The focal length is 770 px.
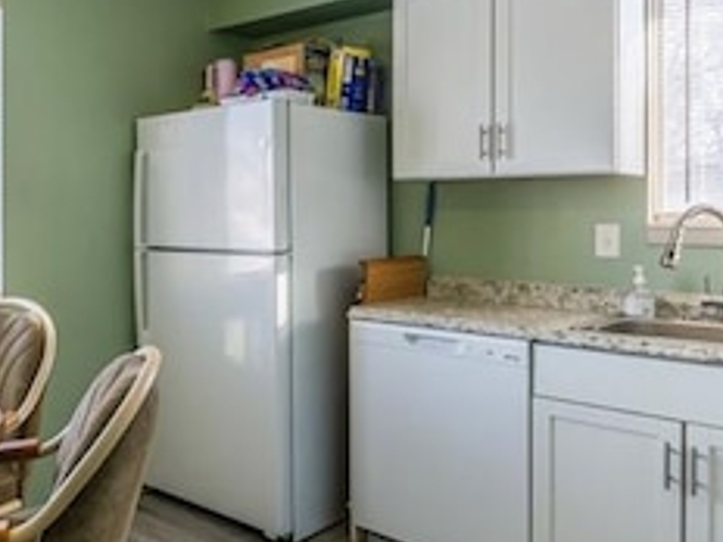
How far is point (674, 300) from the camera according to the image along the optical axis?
10.3 feet

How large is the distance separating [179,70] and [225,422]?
1678mm

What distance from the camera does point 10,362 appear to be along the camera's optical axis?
232 centimetres

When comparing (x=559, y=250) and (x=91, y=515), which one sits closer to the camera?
(x=91, y=515)

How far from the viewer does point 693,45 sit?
10.4 feet

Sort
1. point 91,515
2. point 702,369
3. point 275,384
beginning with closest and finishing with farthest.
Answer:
1. point 91,515
2. point 702,369
3. point 275,384

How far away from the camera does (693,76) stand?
3.17 meters

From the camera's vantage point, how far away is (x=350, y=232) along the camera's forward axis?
11.0 feet

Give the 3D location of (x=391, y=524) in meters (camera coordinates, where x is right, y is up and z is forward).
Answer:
(0.05, -0.90, 3.08)

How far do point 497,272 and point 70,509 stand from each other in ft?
7.62

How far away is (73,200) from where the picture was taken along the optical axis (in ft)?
10.2

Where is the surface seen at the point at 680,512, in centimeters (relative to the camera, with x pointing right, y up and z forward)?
(79, -64, 260)

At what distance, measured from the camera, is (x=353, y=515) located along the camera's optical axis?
317 cm

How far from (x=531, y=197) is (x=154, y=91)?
1.65 metres

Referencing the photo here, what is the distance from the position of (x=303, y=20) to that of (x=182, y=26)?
59 centimetres

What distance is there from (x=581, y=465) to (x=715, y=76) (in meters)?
1.43

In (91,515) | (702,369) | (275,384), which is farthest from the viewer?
(275,384)

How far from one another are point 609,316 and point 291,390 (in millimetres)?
1138

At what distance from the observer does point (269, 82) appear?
3.26m

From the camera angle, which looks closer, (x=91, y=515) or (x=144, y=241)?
(x=91, y=515)

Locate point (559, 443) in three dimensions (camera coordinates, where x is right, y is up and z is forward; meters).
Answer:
(0.53, -0.51, 2.75)

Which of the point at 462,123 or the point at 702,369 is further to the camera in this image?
the point at 462,123

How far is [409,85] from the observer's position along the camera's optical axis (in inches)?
129
